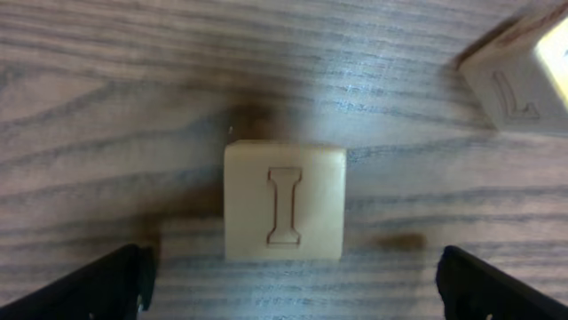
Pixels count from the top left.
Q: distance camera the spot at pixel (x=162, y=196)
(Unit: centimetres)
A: ~10.2 centimetres
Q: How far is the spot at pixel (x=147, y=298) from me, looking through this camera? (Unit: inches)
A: ~4.1 inches
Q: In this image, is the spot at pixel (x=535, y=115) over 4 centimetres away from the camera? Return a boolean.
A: true
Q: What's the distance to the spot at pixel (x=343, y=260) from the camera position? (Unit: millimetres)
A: ~107 millimetres
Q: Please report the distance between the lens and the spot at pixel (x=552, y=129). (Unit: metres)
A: ~0.080 metres
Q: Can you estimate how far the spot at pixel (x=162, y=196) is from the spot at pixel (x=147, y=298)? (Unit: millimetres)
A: ~38 millimetres
